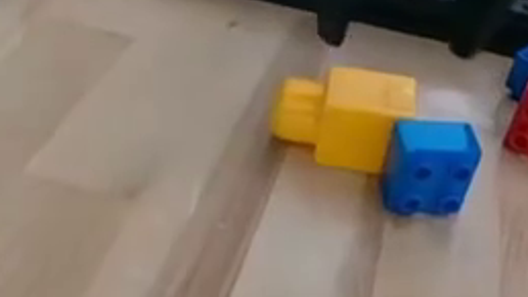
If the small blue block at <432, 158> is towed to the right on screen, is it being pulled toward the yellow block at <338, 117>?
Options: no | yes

no

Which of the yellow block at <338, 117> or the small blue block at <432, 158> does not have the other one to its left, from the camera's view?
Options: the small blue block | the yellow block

the yellow block

